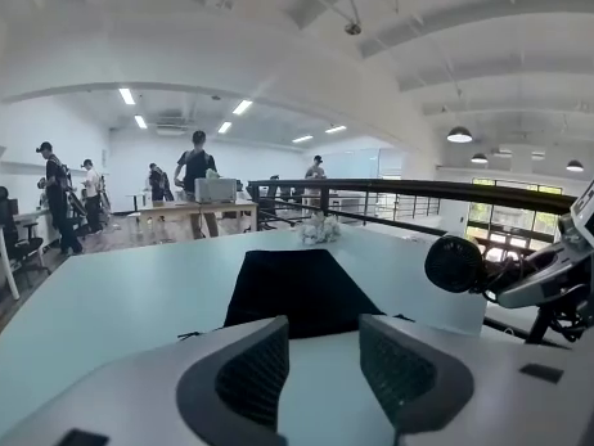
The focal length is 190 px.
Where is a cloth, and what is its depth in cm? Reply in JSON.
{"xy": [304, 287], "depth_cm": 37.5}
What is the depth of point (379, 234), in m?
0.878
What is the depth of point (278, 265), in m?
0.462
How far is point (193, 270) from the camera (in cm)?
41.5
